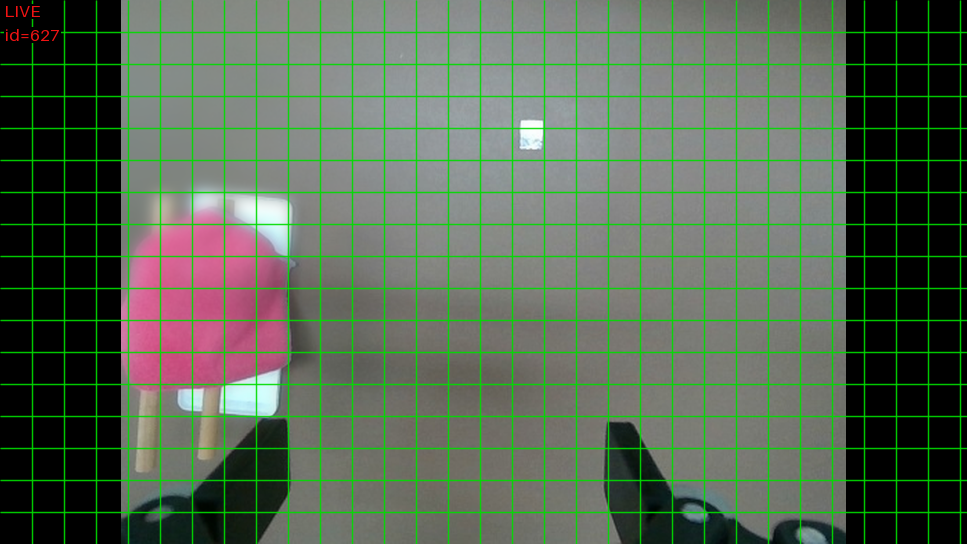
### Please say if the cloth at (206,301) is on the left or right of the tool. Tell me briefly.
left

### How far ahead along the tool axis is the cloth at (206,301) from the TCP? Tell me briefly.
Close to 11.4 inches.

